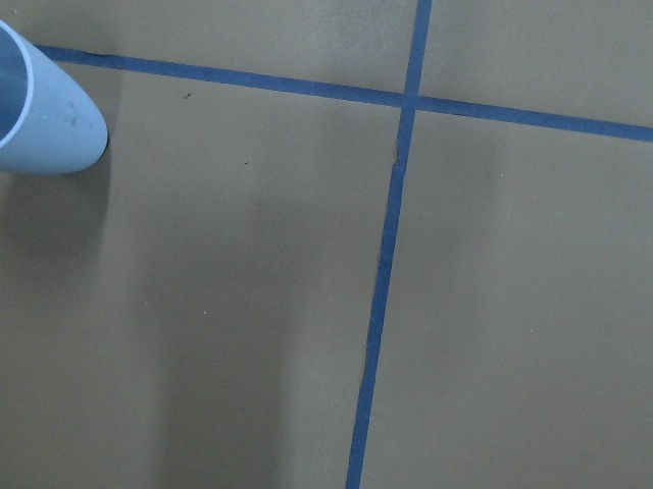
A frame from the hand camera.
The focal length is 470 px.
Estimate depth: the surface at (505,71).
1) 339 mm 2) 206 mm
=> 1)
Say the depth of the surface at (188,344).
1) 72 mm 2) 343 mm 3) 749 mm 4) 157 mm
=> 2)
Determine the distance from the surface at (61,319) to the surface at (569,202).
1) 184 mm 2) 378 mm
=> 2)
